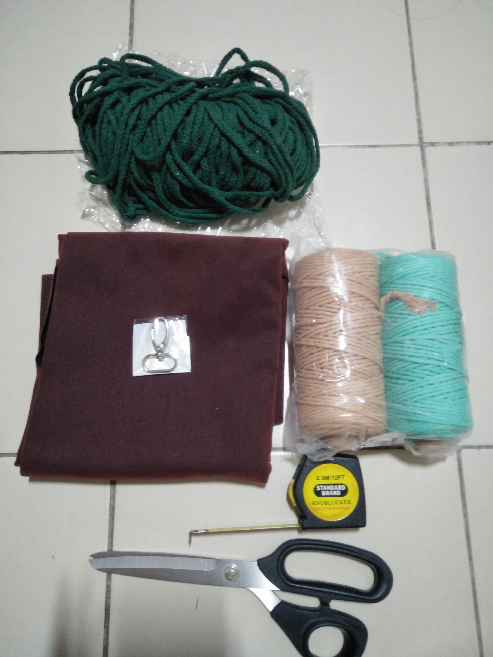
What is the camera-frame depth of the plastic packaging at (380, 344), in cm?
31.9
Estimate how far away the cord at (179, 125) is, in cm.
36.4
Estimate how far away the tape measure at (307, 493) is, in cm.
31.5
